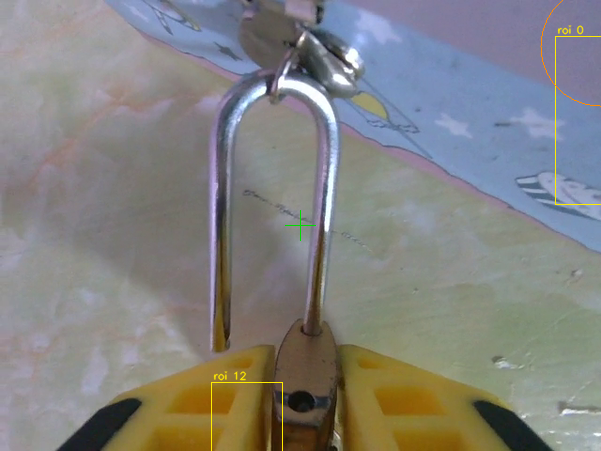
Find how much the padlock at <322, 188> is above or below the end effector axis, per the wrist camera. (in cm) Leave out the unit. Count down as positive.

-4.3

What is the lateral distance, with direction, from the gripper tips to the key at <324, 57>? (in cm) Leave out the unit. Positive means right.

0.3

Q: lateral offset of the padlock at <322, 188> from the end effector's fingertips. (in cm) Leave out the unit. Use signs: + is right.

0.3

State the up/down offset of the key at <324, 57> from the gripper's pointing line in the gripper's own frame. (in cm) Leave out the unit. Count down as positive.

-6.7

